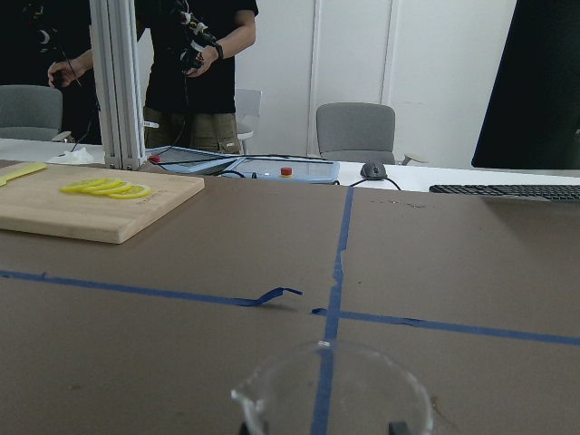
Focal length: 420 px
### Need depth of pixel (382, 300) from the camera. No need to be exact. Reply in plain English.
The camera sees pixel (382, 300) at a depth of 37cm.

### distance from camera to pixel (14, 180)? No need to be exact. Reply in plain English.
The camera sees pixel (14, 180) at a depth of 61cm.

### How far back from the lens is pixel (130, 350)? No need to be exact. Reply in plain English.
Pixel (130, 350) lies at roughly 29cm from the camera.

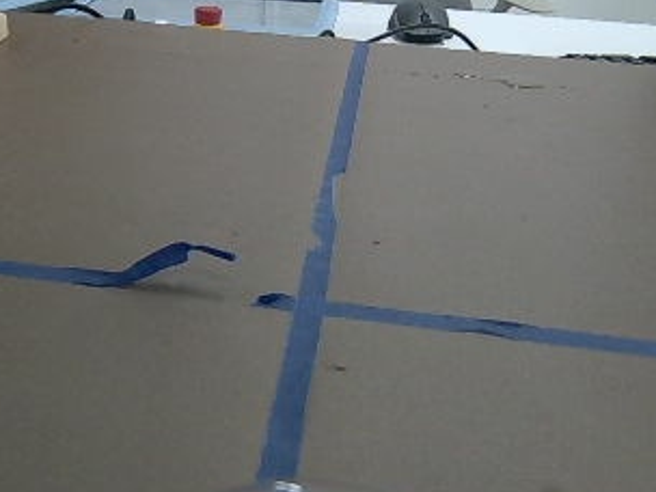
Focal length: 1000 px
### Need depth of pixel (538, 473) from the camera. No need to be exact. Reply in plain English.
The camera sees pixel (538, 473) at a depth of 27cm.

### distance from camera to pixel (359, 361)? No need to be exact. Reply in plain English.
The camera sees pixel (359, 361) at a depth of 31cm.

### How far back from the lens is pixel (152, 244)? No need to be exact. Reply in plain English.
Pixel (152, 244) lies at roughly 37cm from the camera.

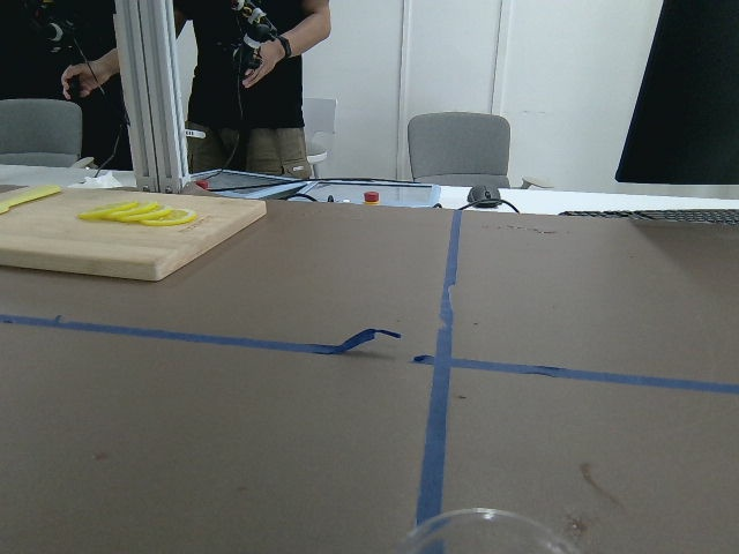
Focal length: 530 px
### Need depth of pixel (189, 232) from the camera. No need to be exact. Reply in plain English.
The camera sees pixel (189, 232) at a depth of 52cm.

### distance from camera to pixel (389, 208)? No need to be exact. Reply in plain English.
The camera sees pixel (389, 208) at a depth of 70cm.

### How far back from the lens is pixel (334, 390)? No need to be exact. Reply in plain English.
Pixel (334, 390) lies at roughly 30cm from the camera.

